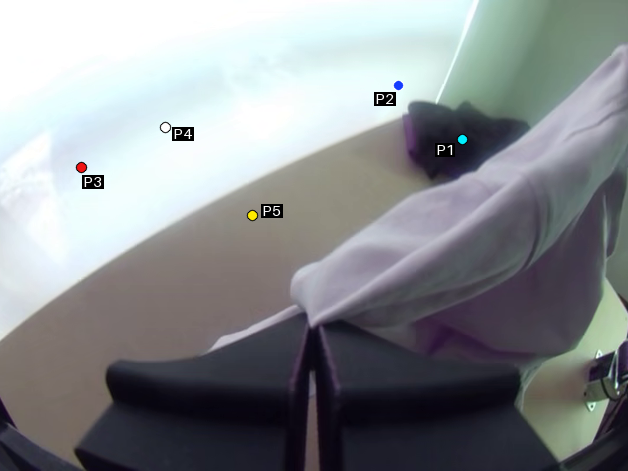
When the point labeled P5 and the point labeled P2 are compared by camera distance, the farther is the point labeled P2.
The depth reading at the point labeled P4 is 40 cm.
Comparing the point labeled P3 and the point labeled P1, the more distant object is the point labeled P1.
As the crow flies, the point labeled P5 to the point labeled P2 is 57 cm.
